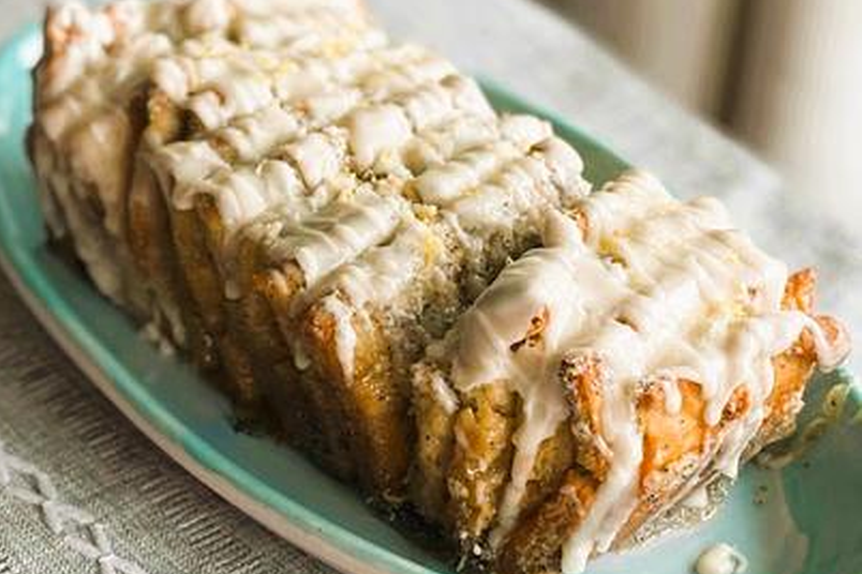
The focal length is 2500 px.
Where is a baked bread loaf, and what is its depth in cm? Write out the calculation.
Location: (414, 270)
Edge pixels: (41, 71), (755, 450)
Apparent span = √((755 − 41)² + (450 − 71)²) = 808 px
Physical span ≈ 17.5 cm
Distance from the camera = focal length × physical span ÷ apparent span = 2500 × 17.5 ÷ 808 = 54.1 cm
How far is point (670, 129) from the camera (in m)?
0.712
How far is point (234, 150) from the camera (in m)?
0.560
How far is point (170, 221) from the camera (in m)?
0.566
